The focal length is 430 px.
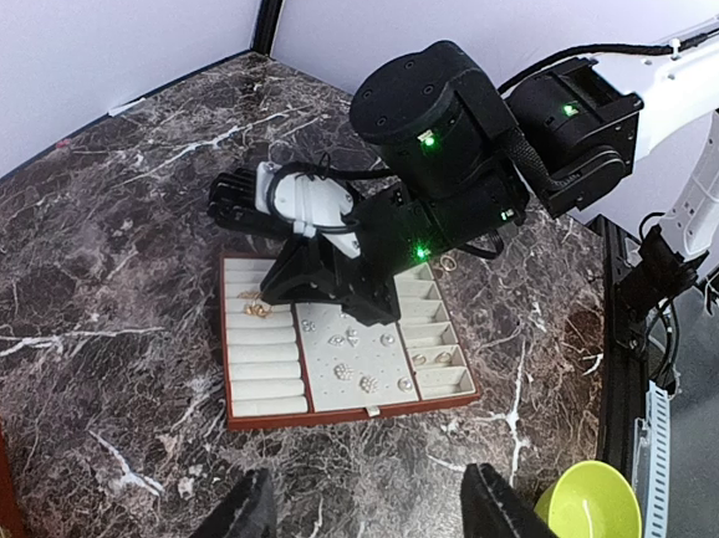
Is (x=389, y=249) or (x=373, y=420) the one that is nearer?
(x=389, y=249)

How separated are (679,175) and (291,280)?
69.3cm

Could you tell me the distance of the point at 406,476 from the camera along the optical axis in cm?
31.2

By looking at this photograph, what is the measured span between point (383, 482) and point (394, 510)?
0.078 ft

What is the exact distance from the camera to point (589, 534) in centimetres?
30.1

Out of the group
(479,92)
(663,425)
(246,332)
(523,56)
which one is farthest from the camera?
(523,56)

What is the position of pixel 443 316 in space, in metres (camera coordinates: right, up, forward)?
(0.081, -0.046, 0.405)

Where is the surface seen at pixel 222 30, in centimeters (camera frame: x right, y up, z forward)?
(-23.9, 41.4, 63.6)

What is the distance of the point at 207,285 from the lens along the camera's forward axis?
0.370 meters

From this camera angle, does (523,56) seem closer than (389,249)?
No

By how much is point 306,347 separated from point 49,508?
0.783 feet

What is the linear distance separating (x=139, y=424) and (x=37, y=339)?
11.7 cm

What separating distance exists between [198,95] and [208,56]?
0.488 feet

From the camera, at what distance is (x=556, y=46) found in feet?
1.835

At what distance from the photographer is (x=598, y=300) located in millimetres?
534

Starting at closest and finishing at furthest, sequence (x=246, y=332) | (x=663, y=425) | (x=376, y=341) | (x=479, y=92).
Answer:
(x=479, y=92) → (x=246, y=332) → (x=376, y=341) → (x=663, y=425)

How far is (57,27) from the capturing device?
34.8 cm

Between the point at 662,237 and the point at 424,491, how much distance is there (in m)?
0.413

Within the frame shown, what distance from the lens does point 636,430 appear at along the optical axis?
0.401 meters

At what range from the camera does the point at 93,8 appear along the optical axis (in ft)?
1.236

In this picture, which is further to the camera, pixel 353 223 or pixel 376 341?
pixel 376 341

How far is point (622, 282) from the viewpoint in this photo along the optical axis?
1.766ft

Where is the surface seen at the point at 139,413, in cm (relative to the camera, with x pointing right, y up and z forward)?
(-16.4, -10.8, 27.9)
